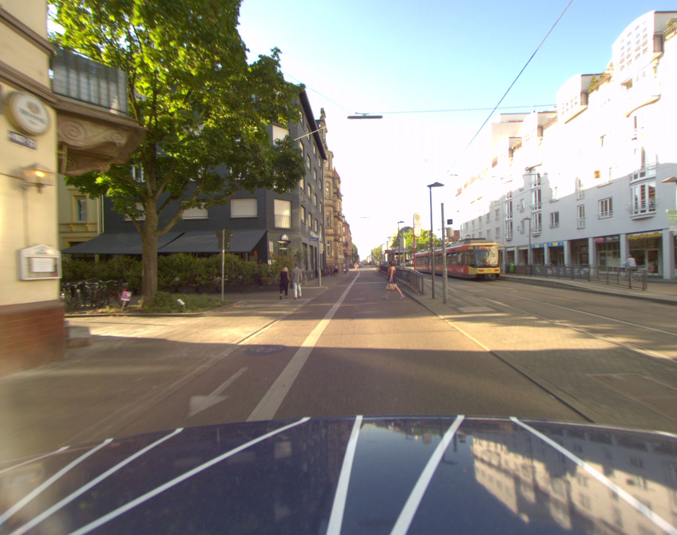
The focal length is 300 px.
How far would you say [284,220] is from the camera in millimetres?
23029

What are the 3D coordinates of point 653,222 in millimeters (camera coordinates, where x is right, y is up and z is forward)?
(22243, 3117, 19450)

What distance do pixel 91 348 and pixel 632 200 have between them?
3176 centimetres

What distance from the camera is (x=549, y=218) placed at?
31.1 meters

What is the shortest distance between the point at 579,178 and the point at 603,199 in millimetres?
3945

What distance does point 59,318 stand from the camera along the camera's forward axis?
17.1 ft

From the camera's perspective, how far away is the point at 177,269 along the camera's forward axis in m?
18.4

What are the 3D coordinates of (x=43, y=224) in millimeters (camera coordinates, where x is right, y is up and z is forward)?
(-4624, 671, 5084)

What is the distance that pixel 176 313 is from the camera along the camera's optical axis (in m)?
10.1

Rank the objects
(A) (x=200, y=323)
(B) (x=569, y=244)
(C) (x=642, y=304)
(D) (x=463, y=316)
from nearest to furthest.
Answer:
(D) (x=463, y=316), (A) (x=200, y=323), (C) (x=642, y=304), (B) (x=569, y=244)

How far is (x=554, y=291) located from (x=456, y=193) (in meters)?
51.1

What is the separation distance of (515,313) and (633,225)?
20.9 m

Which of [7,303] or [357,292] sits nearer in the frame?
[7,303]

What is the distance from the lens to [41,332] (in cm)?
493

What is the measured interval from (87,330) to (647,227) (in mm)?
31406

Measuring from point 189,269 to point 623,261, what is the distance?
31.5 meters

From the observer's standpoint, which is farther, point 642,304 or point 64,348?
point 642,304

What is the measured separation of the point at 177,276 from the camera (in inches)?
707

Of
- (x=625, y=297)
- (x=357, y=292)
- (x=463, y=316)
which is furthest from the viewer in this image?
(x=357, y=292)

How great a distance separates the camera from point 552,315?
8.64 metres

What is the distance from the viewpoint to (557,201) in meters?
29.7

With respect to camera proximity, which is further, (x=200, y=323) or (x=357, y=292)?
(x=357, y=292)

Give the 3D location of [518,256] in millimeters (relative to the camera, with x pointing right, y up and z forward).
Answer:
(24029, 1507, 38132)
